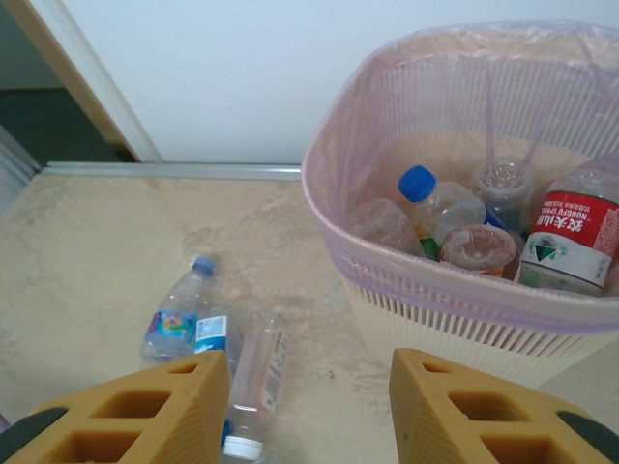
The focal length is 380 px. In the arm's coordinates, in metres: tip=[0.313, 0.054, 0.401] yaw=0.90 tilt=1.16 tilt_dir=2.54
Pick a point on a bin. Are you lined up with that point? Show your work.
Bin: at (455, 300)
Where the gripper would land if lowered straight down: below the picture
Gap right in the picture ~ 0.067 m
Gap up in the picture ~ 0.079 m
Picture right, in the arm's axes = (cos(yaw), sin(yaw)) = (cos(0.90), sin(0.90)) = (0.622, 0.783)
Picture up, in the arm's axes = (-sin(yaw), cos(yaw)) = (-0.783, 0.622)
Move = gap right * picture right + gap up * picture up = 0.067 * (0.622, 0.783) + 0.079 * (-0.783, 0.622) = (-0.020, 0.102) m
New position = tip + move = (0.313, 0.054) + (-0.020, 0.102) = (0.293, 0.156) m
Length of the move = sqrt((-0.020)**2 + 0.102**2) = 0.104 m
Lined up (within 0.02 m)? 0.104 >= 0.02, so no
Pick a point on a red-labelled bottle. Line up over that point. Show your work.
Red-labelled bottle: at (570, 242)
Where the gripper would land if lowered straight down: below the picture
Gap right in the picture ~ 0.181 m
Gap up in the picture ~ 0.154 m
Picture right, in the arm's axes = (cos(yaw), sin(yaw)) = (cos(0.90), sin(0.90)) = (0.622, 0.783)
Picture up, in the arm's axes = (-sin(yaw), cos(yaw)) = (-0.783, 0.622)
Move = gap right * picture right + gap up * picture up = 0.181 * (0.622, 0.783) + 0.154 * (-0.783, 0.622) = (-0.008, 0.238) m
New position = tip + move = (0.313, 0.054) + (-0.008, 0.238) = (0.305, 0.292) m
Length of the move = sqrt((-0.008)**2 + 0.238**2) = 0.238 m
Lined up before moving (within 0.02 m)? 0.238 >= 0.02, so no
